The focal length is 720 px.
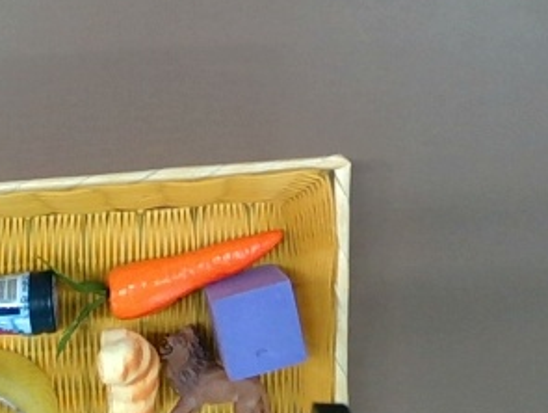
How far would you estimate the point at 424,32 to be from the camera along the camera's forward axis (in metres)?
0.574

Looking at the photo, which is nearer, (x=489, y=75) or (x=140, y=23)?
(x=140, y=23)

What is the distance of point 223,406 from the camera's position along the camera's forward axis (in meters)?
0.588

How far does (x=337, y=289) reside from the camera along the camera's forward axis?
0.533 metres

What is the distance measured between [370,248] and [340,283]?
7.5 centimetres

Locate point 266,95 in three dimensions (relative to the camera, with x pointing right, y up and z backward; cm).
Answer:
(-0.7, 8.6, -55.9)

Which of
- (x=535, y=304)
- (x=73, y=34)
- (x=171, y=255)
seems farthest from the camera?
(x=535, y=304)

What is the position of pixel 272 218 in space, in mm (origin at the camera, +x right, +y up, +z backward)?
(-3, -9, -573)

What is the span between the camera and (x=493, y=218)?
61.4cm

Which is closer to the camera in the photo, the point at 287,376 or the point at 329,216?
the point at 329,216

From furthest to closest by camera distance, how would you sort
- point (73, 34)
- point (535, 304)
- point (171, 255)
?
1. point (535, 304)
2. point (171, 255)
3. point (73, 34)

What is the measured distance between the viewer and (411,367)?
2.051 ft

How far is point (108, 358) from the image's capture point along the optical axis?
50.0 centimetres

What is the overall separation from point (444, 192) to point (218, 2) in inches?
9.24

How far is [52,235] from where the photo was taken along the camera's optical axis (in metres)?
0.544

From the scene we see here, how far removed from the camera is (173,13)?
1.749ft

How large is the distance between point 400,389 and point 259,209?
19.5cm

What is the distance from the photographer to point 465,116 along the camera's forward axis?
0.593m

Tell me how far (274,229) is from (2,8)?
268mm

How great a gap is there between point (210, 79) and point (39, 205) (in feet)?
0.529

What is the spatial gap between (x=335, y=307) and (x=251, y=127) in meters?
0.149

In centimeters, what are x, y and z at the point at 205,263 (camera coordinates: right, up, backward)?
(-5.3, -4.3, -54.8)

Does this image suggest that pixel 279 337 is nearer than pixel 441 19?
Yes
